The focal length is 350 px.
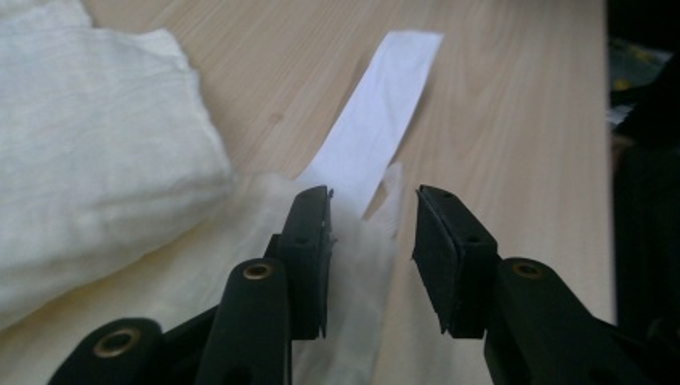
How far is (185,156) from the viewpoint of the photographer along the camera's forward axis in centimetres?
11.8

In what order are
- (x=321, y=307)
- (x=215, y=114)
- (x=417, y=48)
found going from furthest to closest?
(x=417, y=48), (x=215, y=114), (x=321, y=307)

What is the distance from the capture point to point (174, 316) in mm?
112

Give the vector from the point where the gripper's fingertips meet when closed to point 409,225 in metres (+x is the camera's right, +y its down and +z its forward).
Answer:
(0.018, 0.006, 0.026)

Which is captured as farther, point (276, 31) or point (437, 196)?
point (276, 31)

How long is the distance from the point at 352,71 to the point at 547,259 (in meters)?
0.123

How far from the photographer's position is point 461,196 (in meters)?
0.149

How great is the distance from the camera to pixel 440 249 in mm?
79

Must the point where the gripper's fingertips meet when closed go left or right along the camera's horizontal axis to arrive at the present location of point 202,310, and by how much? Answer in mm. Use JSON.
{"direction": "left", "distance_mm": 55}

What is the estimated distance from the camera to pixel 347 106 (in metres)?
0.163

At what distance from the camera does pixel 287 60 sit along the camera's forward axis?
173 millimetres

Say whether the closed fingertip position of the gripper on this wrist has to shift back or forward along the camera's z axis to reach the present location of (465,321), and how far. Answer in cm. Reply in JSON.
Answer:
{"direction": "back", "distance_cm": 4.2}

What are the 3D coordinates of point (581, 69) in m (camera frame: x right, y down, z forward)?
(0.140, -0.071, 0.200)

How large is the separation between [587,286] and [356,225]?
0.095 m

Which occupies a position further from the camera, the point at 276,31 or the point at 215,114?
the point at 276,31

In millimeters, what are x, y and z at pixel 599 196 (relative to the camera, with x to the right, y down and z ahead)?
(119, 2, 158)

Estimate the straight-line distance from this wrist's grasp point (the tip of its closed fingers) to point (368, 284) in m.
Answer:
0.029

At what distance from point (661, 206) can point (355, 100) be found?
0.641 feet

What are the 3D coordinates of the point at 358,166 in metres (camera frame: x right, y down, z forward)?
(0.008, -0.011, 0.148)

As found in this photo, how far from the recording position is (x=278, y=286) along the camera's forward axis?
6.6 centimetres

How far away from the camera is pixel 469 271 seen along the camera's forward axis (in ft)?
0.227

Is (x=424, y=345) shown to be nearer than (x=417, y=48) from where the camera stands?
Yes

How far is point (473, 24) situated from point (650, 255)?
16.3cm

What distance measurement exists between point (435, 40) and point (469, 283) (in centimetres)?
15.5

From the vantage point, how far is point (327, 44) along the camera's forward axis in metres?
0.183

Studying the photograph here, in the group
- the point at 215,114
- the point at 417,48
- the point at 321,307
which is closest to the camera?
the point at 321,307

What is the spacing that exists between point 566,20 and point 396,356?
234 mm
